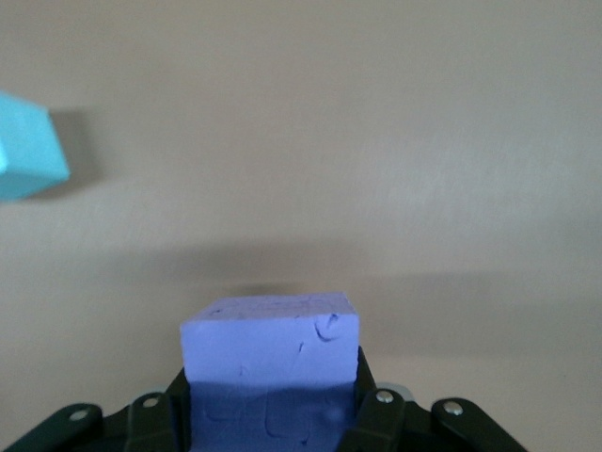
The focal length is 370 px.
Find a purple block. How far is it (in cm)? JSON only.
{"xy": [270, 362], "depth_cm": 12.5}
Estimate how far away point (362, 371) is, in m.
0.132
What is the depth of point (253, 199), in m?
0.290
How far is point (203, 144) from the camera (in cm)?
29.4
